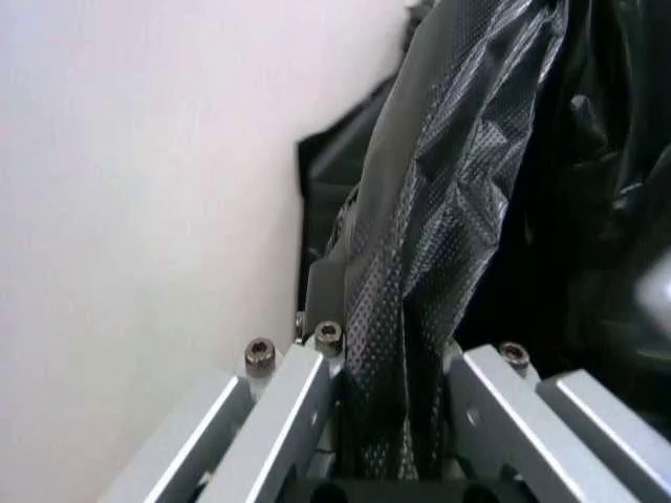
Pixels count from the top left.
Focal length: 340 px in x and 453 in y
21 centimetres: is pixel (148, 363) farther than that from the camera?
Yep
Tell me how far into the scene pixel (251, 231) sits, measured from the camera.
~42.9 centimetres
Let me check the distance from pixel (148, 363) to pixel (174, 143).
~20.4 centimetres
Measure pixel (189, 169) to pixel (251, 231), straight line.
~9.0 centimetres
